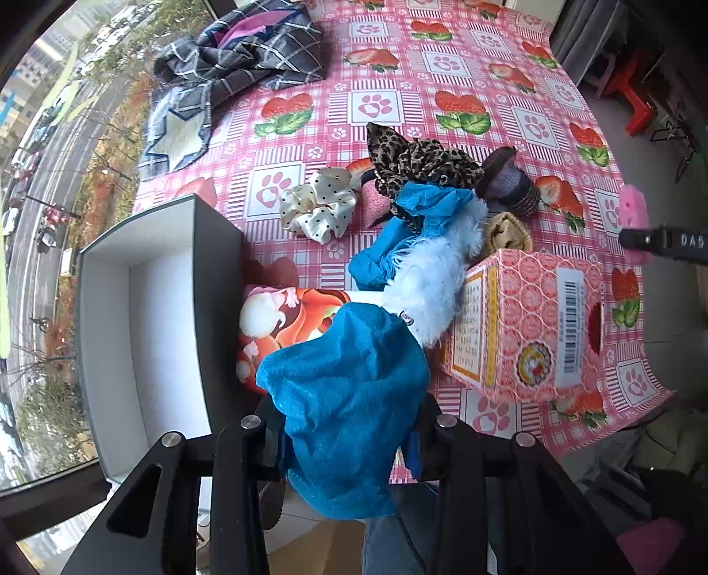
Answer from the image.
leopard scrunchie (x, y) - (416, 164)
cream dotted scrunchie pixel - (321, 212)
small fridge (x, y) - small fridge not visible
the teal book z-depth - no teal book in view
